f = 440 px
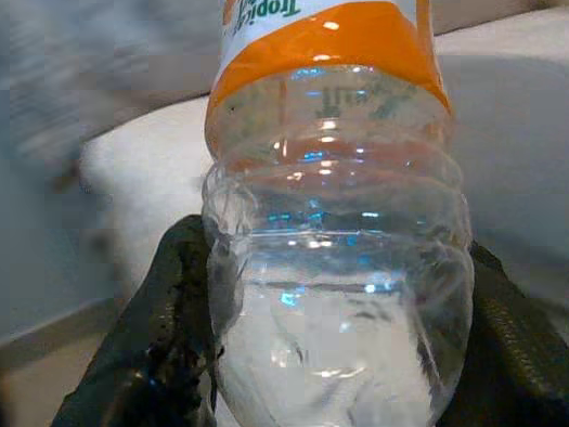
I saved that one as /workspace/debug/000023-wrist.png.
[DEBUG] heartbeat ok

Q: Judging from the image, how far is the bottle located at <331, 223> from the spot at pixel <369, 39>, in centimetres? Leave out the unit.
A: 3
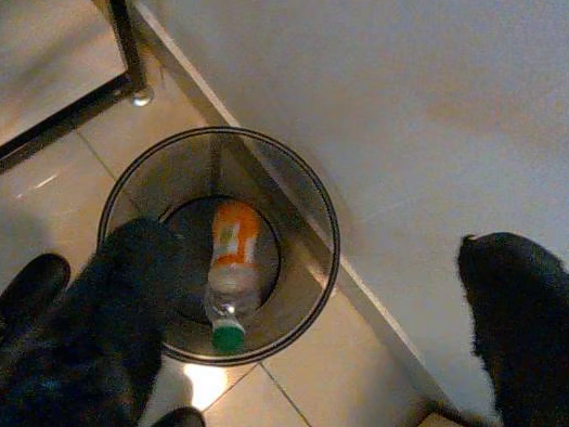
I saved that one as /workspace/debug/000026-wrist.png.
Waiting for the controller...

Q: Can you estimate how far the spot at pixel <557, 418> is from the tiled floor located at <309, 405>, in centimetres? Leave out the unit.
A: 64
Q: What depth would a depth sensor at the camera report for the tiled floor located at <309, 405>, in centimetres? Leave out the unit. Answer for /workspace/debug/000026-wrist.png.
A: 65
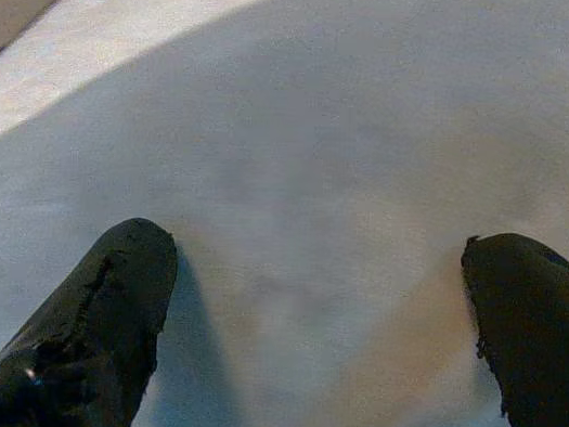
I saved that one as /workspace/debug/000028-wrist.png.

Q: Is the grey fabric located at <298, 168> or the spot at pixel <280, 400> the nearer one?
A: spot at pixel <280, 400>
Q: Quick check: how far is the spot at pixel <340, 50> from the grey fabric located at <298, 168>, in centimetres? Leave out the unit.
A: 4
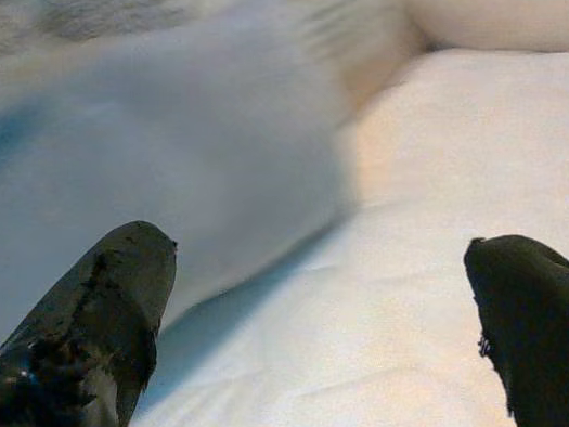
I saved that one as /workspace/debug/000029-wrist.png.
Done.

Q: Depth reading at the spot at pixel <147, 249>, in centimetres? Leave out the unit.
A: 9
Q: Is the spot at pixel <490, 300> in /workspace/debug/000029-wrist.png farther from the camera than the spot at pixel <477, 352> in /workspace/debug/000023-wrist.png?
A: yes
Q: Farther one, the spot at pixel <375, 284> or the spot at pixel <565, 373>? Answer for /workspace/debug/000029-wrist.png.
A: spot at pixel <375, 284>
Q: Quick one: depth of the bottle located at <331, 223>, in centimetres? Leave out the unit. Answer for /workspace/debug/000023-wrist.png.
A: 7
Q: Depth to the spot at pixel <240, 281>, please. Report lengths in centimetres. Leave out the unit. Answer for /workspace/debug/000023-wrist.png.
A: 7
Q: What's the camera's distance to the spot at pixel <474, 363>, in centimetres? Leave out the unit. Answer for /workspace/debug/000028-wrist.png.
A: 9
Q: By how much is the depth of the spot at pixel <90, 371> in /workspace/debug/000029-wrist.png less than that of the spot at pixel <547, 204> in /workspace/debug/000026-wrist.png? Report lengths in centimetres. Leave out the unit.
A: 21
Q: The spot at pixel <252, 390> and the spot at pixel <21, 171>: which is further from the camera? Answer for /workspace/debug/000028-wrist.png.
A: spot at pixel <21, 171>
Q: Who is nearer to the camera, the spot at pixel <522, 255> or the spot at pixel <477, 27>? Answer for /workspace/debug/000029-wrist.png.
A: spot at pixel <522, 255>
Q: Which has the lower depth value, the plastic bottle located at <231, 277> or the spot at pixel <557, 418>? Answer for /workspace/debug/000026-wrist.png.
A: spot at pixel <557, 418>
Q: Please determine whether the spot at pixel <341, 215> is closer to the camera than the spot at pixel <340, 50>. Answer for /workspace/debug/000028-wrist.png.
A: yes
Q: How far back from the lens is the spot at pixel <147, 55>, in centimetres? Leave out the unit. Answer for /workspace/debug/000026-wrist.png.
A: 69
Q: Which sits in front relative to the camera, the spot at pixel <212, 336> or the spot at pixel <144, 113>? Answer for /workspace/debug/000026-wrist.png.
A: spot at pixel <212, 336>
